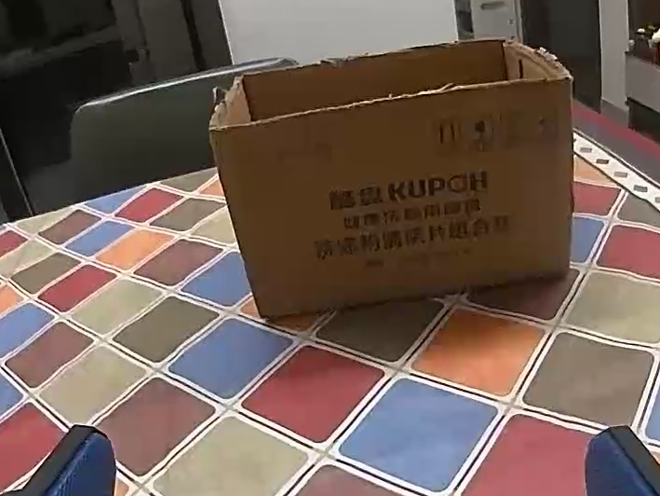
need width of the open brown cardboard box at column 393, row 185
Spell it out.
Answer: Twenty-three centimetres
how far away is the coloured checked cloth at column 263, row 474 from the camera in this shot
Spell it out.
Answer: Thirty centimetres
What depth does the camera see the open brown cardboard box at column 393, row 185 at? Spell it out.
Answer: Thirty-six centimetres
Distance between the open brown cardboard box at column 393, row 185 and the coloured checked cloth at column 263, row 474 please
Spell it out.
Answer: Nineteen centimetres
